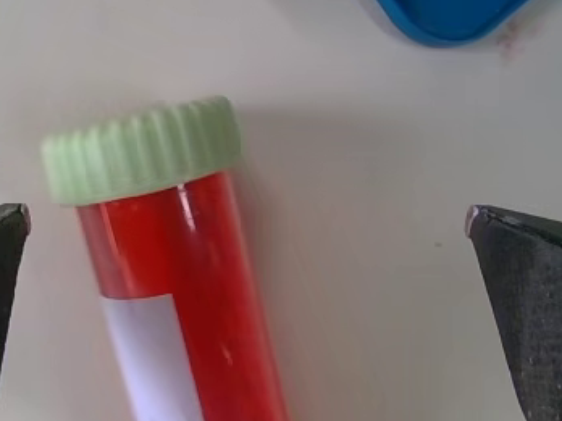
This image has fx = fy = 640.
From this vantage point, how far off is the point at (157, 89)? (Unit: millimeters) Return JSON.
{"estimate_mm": 124}
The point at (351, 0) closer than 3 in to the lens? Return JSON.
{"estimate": false}
